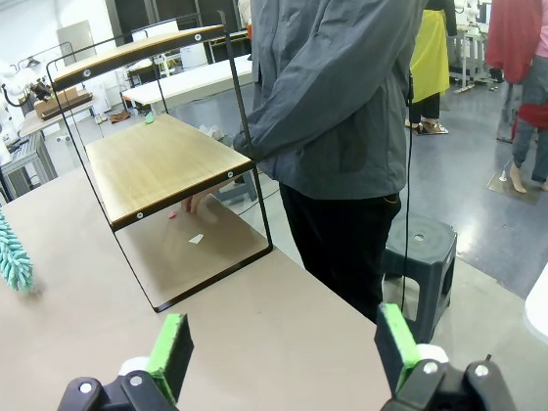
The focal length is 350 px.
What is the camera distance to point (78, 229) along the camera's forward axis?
71.0 centimetres

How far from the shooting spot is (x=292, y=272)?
513 mm

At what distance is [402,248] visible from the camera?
3.728 ft

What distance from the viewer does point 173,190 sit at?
434mm

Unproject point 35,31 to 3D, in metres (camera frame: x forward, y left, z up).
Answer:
(4.222, 3.788, 2.820)

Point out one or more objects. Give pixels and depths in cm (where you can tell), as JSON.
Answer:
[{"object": "person", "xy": [346, 119]}, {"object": "shelf", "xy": [165, 159], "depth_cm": 52.4}]

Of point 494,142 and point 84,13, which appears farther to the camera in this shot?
point 84,13

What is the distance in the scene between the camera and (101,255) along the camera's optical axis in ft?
2.016

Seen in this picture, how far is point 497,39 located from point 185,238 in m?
1.984

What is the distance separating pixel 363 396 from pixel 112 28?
661.2 cm

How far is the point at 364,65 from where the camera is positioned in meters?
0.457

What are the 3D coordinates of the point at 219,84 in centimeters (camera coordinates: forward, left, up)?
(188.6, 30.2, 68.0)

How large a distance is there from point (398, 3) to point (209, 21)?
7.041m

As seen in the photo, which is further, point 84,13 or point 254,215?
point 84,13

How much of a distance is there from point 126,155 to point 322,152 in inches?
13.76

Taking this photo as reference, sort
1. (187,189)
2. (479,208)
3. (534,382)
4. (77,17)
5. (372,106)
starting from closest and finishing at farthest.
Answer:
(187,189) < (372,106) < (534,382) < (479,208) < (77,17)

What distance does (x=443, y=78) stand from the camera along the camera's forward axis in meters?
2.202

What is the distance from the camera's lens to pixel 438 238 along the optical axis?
3.783ft
